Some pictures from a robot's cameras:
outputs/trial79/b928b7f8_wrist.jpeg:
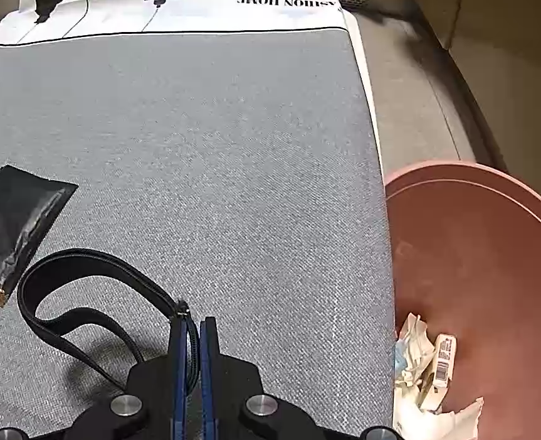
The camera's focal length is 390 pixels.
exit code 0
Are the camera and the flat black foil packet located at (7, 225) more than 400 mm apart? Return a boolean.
false
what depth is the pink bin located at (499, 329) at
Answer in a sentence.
From the lens, the pink bin located at (499, 329) is about 347 mm away.
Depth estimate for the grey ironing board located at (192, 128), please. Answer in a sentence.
The camera sees the grey ironing board located at (192, 128) at a depth of 245 mm.
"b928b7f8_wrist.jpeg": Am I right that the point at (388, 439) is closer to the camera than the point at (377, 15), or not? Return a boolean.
true
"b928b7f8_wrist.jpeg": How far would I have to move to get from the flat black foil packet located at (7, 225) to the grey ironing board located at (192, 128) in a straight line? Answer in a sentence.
In the real scene, the flat black foil packet located at (7, 225) and the grey ironing board located at (192, 128) are separated by 134 mm, point to point.
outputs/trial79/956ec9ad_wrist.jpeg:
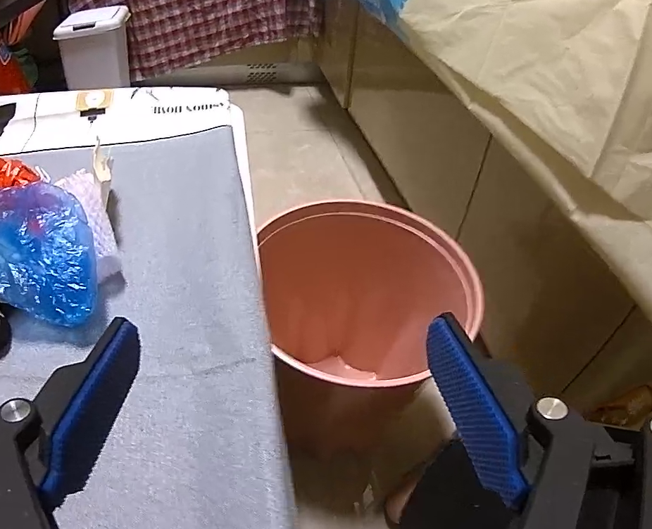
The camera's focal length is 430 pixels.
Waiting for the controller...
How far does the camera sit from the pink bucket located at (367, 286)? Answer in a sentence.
In camera coordinates, the pink bucket located at (367, 286) has a depth of 578 mm.
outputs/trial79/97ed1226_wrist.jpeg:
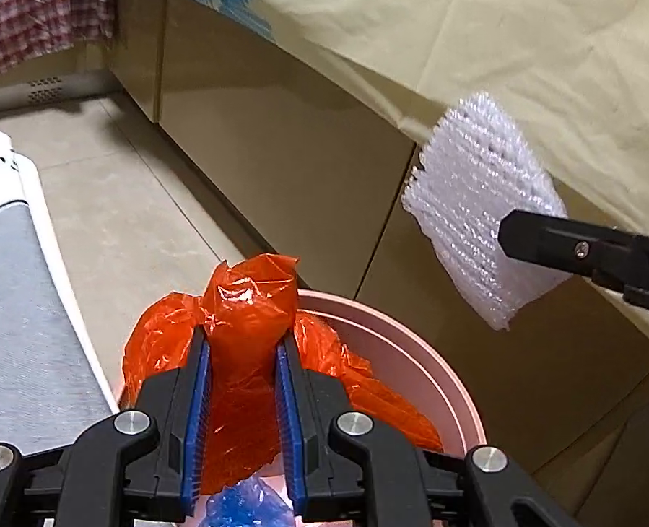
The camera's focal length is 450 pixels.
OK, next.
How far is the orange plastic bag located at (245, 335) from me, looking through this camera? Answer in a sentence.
From the lens, the orange plastic bag located at (245, 335) is about 108 mm away.
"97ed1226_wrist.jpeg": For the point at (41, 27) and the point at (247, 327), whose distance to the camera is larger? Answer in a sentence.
For the point at (41, 27) versus the point at (247, 327), the deeper object is the point at (41, 27).
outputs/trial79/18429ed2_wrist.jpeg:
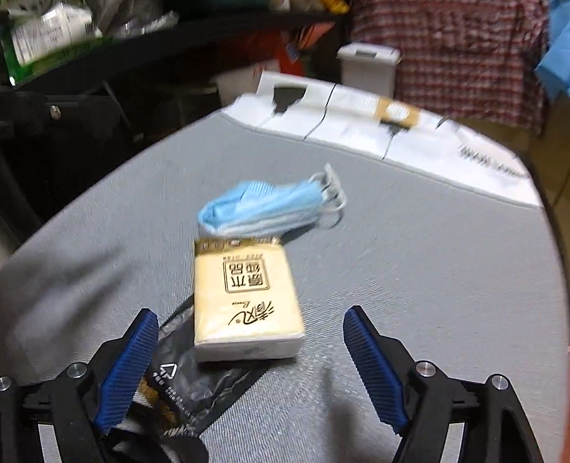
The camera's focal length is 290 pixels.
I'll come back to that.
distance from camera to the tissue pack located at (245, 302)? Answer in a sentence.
The distance from the camera to the tissue pack located at (245, 302) is 136 mm.
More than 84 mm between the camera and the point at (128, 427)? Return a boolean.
true
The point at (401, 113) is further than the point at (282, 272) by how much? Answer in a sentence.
Relative to the camera, the point at (401, 113) is deeper than the point at (282, 272) by 185 mm.
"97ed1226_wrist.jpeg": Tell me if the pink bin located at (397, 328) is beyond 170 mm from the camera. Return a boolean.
true
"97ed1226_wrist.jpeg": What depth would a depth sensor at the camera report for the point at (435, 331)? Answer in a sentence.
By my estimate, the point at (435, 331) is 457 mm from the camera.
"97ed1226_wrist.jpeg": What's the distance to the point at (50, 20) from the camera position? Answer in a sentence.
Looking through the camera, the point at (50, 20) is about 800 mm away.
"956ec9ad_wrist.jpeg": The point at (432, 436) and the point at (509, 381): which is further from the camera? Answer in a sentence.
Depth comparison of the point at (432, 436) and the point at (509, 381): the farther is the point at (432, 436).
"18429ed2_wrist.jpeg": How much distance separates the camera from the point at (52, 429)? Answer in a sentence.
The camera is separated from the point at (52, 429) by 95 mm.
